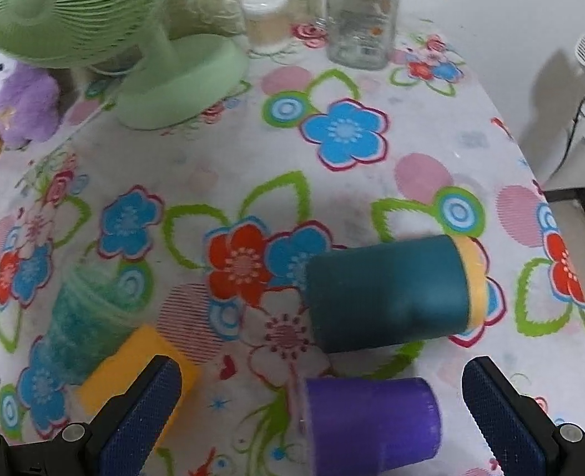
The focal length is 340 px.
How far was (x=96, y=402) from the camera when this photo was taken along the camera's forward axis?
6.69 inches

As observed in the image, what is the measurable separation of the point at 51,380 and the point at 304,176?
30.1cm

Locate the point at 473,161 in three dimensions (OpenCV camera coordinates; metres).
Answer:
(0.168, -0.075, 0.284)

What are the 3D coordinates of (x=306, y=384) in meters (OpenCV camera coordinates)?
(0.006, 0.077, 0.169)

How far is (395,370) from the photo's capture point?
8.42 inches

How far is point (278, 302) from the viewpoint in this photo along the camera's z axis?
9.70 inches

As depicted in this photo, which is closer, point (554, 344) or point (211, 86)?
point (554, 344)

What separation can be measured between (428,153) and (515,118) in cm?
53.1

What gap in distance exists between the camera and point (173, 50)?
1.131 ft

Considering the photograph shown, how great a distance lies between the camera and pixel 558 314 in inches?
8.29

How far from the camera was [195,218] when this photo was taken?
0.29 metres

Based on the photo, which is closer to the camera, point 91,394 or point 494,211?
point 91,394

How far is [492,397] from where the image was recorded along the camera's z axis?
81mm

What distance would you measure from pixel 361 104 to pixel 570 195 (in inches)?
47.27

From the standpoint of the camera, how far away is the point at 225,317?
246 mm

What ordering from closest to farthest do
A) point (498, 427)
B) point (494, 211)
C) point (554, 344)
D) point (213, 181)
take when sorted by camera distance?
1. point (498, 427)
2. point (554, 344)
3. point (494, 211)
4. point (213, 181)

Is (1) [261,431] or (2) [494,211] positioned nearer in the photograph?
(1) [261,431]

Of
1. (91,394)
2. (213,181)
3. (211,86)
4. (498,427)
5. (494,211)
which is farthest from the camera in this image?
(211,86)

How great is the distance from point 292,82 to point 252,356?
28.6 centimetres

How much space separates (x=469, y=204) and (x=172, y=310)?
0.855ft

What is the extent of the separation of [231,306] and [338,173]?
0.14 m

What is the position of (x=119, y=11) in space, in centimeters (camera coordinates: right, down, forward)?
(-13.6, -17.5, 19.5)

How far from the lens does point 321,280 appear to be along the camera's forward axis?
0.20m
